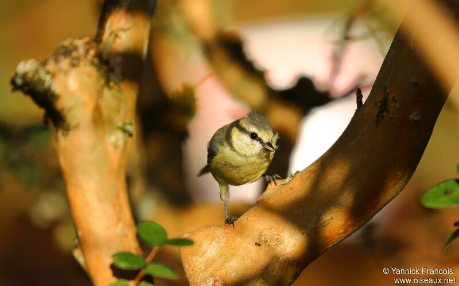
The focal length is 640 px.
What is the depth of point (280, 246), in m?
0.332
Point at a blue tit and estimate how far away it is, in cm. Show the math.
Location: (240, 154)
Edge pixels: (225, 223), (262, 113)
Apparent size = sqrt((262 - 225)^2 + (223 - 113)^2) = 116 px
Real size: about 7.3 cm
Distance = focal length * real size / apparent size = 640 * 7.3 / 116 = 40.3 cm
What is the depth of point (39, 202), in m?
0.521
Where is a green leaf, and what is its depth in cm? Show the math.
Location: (160, 271)
Edge pixels: (145, 266), (178, 275)
Apparent size = sqrt((178 - 145)^2 + (275 - 266)^2) = 34 px
Real size: about 1.7 cm
Distance = focal length * real size / apparent size = 640 * 1.7 / 34 = 32.0 cm
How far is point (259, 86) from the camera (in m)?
0.512
